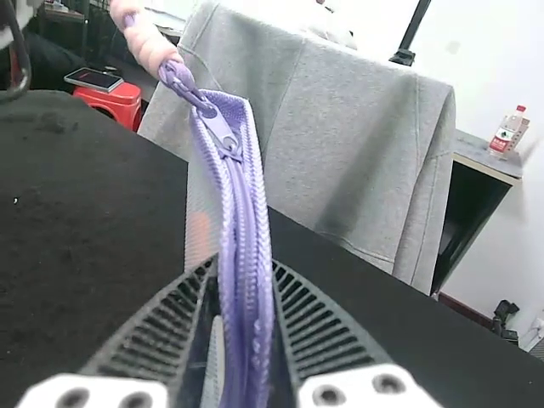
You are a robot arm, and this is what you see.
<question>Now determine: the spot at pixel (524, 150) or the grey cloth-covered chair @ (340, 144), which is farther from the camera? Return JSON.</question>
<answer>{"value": "spot at pixel (524, 150)"}</answer>
